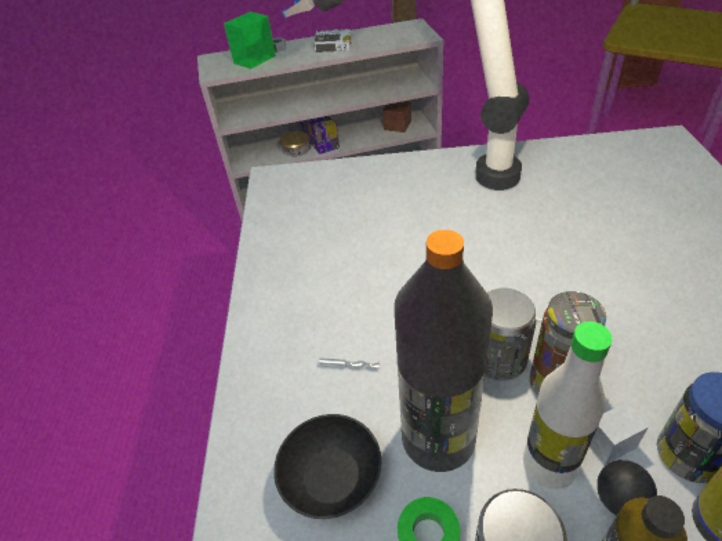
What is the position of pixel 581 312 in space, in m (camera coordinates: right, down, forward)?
(0.239, 0.045, 0.576)

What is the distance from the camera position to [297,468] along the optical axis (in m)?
0.623

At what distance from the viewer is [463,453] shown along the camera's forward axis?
0.596m

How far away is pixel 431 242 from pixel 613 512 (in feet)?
1.159

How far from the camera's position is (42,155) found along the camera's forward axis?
94.46 inches

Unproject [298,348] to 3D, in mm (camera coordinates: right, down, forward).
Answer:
(-85, 108, 754)

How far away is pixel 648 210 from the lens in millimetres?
896

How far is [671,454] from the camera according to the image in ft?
1.884

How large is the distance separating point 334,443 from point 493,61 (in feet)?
1.997

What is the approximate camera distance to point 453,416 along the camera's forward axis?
1.738ft

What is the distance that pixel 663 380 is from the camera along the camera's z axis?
0.670 metres

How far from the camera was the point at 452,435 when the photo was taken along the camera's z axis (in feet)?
1.826

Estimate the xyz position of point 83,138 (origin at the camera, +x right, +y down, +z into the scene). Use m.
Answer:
(-1.260, -0.601, 2.477)

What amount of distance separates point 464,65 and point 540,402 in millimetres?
2527

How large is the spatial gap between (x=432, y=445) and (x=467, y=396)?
90 millimetres

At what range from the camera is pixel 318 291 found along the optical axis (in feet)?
2.713

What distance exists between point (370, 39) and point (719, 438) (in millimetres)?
1187
